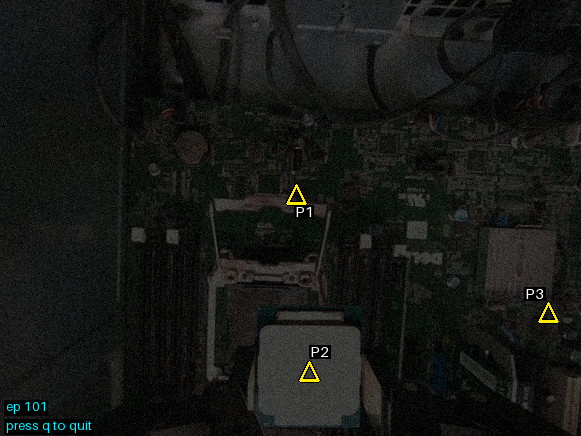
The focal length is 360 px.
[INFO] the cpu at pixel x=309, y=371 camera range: 14.3 centimetres
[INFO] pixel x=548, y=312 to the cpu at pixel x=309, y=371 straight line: 19.2 centimetres
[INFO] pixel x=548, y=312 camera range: 23.9 centimetres
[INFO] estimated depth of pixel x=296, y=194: 23.0 centimetres
